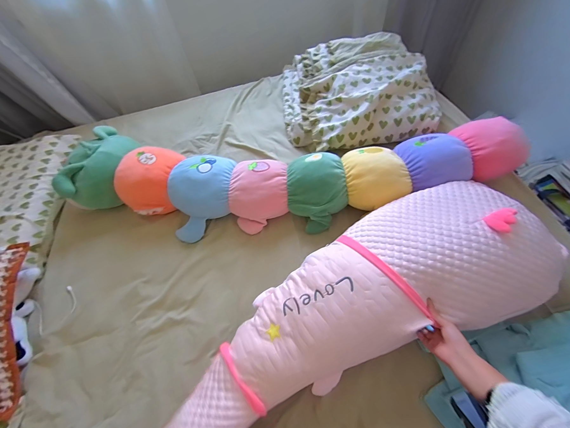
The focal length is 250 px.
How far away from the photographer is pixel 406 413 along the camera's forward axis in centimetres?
58.5

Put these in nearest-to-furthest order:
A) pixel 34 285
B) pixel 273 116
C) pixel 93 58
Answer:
1. pixel 34 285
2. pixel 273 116
3. pixel 93 58

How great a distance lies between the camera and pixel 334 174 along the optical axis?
2.390 feet

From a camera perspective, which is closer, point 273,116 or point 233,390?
point 233,390

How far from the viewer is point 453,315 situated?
1.767ft

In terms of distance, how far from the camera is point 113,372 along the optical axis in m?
0.666

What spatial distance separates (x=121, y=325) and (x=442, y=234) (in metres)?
0.875

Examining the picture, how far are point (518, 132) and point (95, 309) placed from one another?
1330 mm

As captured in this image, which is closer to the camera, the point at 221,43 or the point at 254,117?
the point at 254,117

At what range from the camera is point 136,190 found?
2.646 ft

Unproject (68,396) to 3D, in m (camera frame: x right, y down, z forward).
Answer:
(-0.561, 0.472, 0.654)

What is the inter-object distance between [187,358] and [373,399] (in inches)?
18.87

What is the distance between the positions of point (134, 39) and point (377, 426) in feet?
5.776

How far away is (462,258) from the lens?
54.0 centimetres

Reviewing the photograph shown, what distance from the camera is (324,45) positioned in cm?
108.9

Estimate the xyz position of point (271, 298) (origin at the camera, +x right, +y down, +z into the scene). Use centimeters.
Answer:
(-3.4, 21.1, 63.1)

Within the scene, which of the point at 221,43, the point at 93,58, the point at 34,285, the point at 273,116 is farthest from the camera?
the point at 221,43

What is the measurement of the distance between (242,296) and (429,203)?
569 millimetres

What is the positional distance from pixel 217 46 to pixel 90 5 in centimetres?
58.0

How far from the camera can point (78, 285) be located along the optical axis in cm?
77.9

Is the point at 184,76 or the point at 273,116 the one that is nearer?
the point at 273,116

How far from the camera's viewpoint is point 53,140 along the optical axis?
1.046 metres

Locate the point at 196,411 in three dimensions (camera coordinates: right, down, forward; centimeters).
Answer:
(-19.1, 42.4, 54.3)
